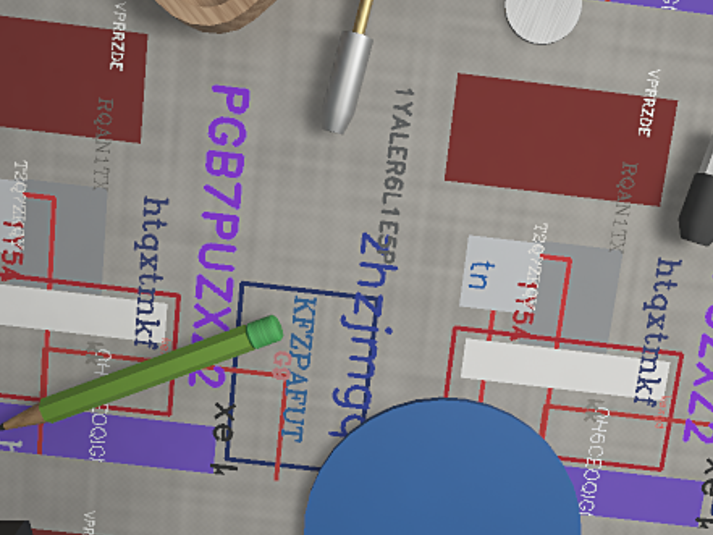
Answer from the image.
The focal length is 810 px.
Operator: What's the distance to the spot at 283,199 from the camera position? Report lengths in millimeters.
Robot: 275 millimeters.
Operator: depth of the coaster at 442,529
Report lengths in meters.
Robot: 0.282 meters.
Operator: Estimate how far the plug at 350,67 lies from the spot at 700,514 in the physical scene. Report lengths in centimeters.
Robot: 19.7 centimeters.
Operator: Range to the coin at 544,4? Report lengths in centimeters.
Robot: 26.2 centimeters.
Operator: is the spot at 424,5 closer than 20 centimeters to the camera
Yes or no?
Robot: No.
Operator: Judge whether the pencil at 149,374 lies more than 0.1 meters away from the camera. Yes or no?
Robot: Yes.
